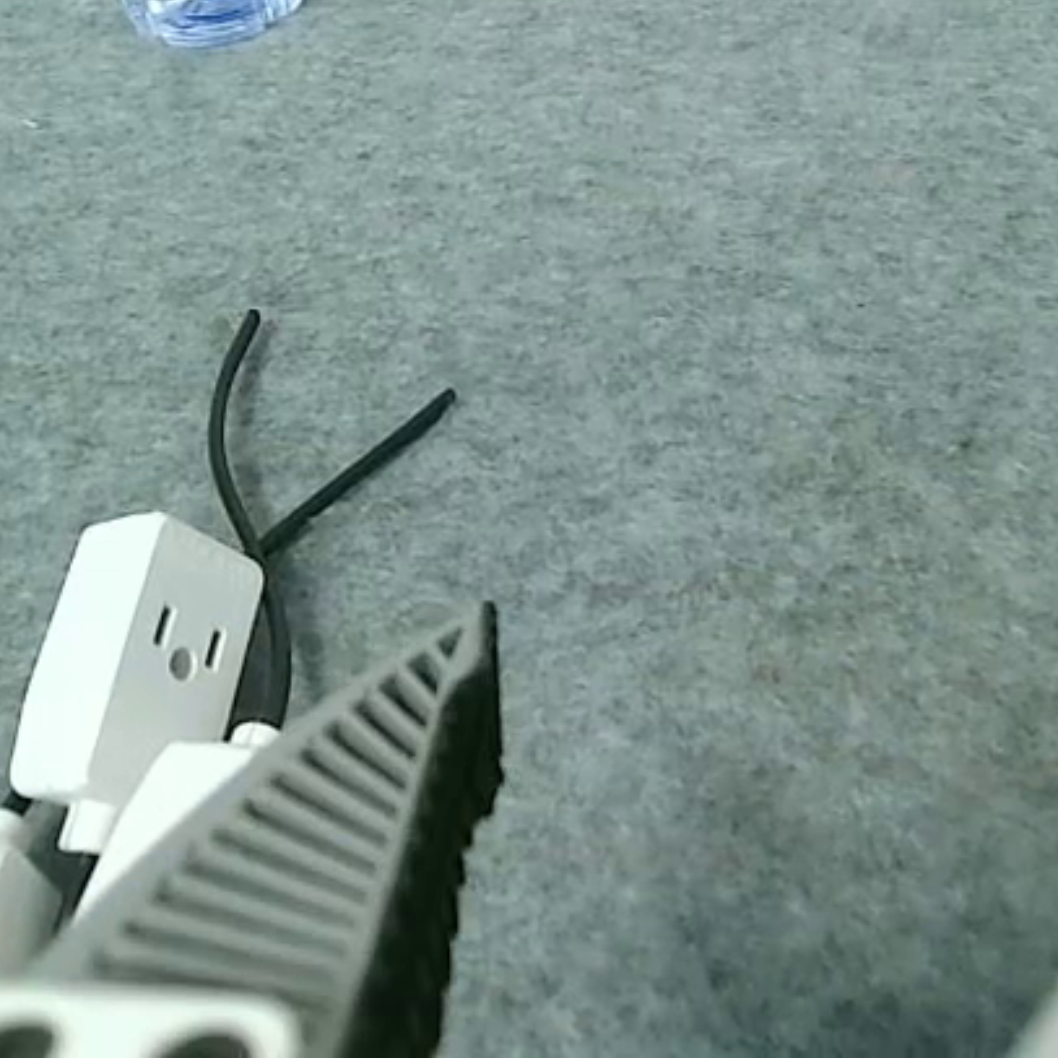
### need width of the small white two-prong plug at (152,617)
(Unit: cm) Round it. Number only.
3

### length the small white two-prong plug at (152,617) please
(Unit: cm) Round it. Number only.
6

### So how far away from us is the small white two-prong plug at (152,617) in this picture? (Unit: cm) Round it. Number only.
21

